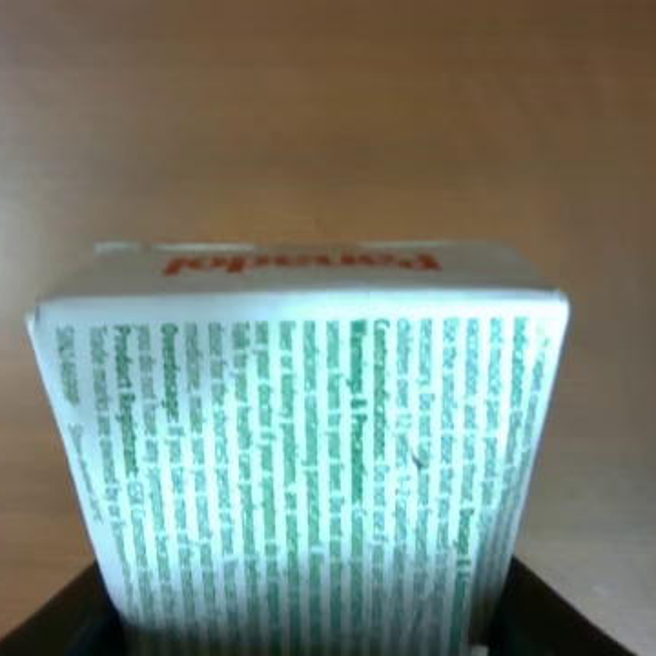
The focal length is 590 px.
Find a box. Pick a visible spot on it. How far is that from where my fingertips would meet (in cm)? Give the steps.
Where the fingertips would meet: pixel (319, 542), depth ≈ 9.5 cm
Box: pixel (299, 389), depth ≈ 5.6 cm
Ahead = object depth − fingertip depth = 5.6 − 9.5 = -3.9 cm
Right of the fingertips ≈ -0.2 cm
Down from the fingertips ≈ -2.9 cm
Total distance = √(ahead² + right² + down²) = √((-3.9)² + (-0.2)² + (-2.9)²) = 4.9 cm
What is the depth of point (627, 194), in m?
0.207
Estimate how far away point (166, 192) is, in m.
0.212
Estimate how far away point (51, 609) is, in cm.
6.2
